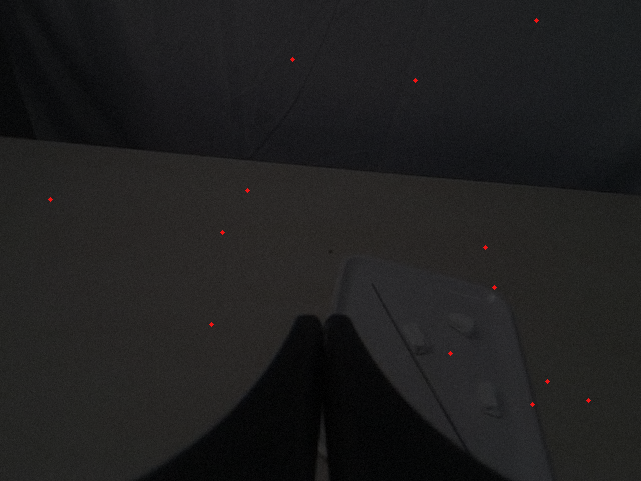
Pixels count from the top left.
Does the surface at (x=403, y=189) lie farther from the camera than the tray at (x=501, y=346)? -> Yes.
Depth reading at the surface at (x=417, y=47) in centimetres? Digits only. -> 79.1
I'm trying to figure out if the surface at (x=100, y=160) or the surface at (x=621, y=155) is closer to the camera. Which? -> surface at (x=100, y=160)
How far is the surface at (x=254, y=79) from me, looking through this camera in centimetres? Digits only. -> 79.3
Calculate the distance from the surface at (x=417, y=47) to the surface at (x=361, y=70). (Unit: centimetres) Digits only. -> 9.5
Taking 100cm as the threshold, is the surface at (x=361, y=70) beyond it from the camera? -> No.
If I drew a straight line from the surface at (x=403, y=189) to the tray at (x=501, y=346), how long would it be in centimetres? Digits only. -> 30.6
